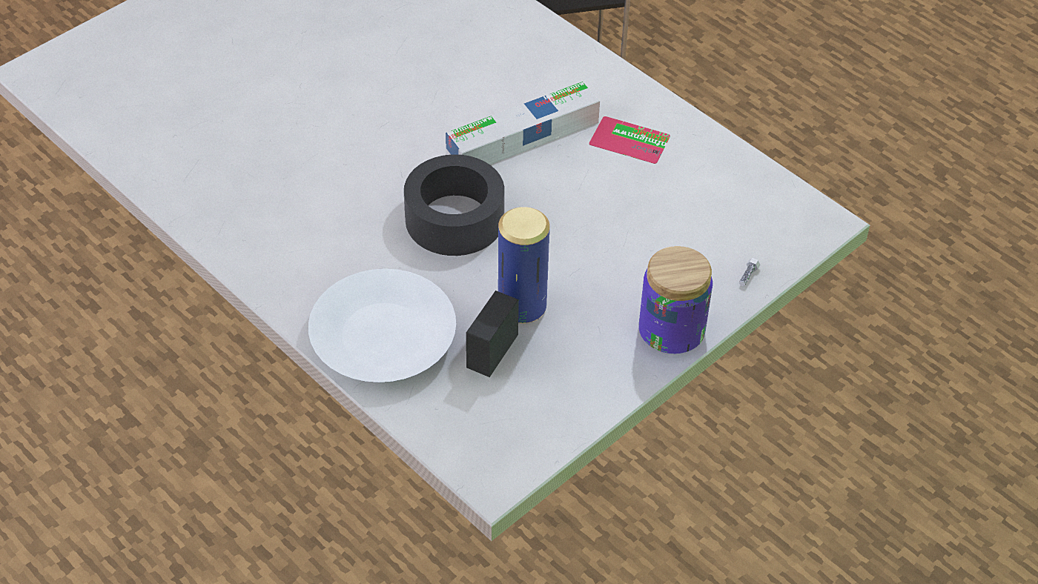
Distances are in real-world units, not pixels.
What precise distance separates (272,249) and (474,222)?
0.23 metres

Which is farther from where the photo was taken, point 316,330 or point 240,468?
point 240,468

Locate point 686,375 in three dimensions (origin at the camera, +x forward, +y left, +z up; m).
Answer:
(1.745, -0.179, -0.089)

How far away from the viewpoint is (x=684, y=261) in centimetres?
170.1

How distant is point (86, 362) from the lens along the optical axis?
109.40 inches

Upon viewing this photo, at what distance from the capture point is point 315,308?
1757 mm

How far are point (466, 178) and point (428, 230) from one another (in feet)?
0.31

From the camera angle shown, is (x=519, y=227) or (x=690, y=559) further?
(x=690, y=559)

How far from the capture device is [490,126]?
6.314ft

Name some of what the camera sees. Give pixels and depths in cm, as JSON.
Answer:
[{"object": "box", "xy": [491, 333], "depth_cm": 168.8}]

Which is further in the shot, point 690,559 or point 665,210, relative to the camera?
point 690,559

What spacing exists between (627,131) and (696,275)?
339 millimetres

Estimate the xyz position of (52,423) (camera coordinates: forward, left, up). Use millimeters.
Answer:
(2695, 766, -216)

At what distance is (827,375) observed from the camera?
9.130 ft

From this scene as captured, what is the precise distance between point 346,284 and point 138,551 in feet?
3.10

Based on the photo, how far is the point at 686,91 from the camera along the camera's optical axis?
324.6cm

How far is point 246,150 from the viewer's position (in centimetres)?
194.5

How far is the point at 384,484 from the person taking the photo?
2625mm
